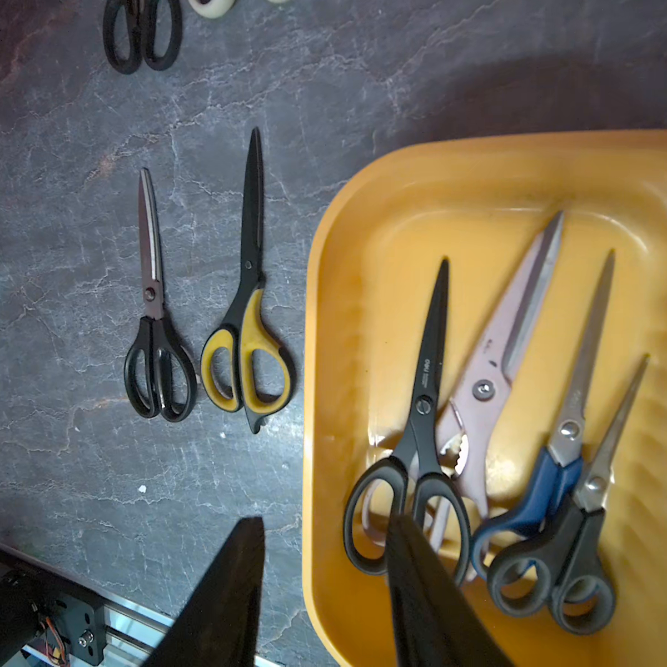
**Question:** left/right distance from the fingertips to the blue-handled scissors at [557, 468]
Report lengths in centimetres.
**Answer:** 12.4 cm right.

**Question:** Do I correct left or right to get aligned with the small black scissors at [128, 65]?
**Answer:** Left.

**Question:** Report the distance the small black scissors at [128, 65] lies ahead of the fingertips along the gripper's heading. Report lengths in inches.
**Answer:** 9.2 in.

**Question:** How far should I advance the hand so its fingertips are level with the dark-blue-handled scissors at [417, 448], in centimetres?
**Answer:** 10.1 cm.

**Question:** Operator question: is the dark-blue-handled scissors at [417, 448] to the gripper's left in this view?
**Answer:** No.

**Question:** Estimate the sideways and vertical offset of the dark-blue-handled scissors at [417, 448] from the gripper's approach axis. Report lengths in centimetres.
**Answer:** 5.4 cm right, 6.5 cm down.

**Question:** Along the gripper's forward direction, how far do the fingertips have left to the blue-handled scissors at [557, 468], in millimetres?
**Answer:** 84 mm.

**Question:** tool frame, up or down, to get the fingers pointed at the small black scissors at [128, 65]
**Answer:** Up.

